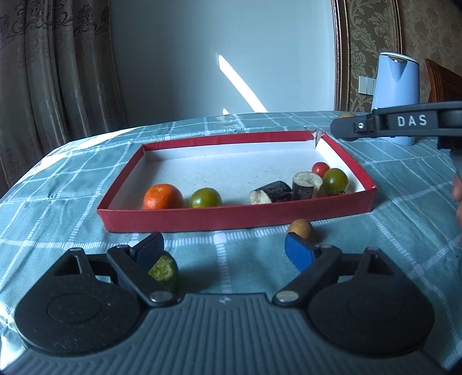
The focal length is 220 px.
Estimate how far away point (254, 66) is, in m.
0.98
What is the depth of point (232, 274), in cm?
17.1
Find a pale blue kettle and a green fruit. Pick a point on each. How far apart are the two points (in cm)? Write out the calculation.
Pale blue kettle: at (395, 81), depth ≈ 35.1 cm
Green fruit: at (206, 197), depth ≈ 21.7 cm
Gap in the image plane ≈ 50.2 cm
Depth gap = 35.1 - 21.7 = 13.4 cm
Straight-line distance = √(gap in the image plane² + depth gap²) = √(50.2² + 13.4²) = 52.0 cm
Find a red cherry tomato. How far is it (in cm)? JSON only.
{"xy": [321, 166], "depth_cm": 27.4}
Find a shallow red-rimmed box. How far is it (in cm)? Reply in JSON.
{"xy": [234, 164], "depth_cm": 33.3}
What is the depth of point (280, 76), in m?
0.98
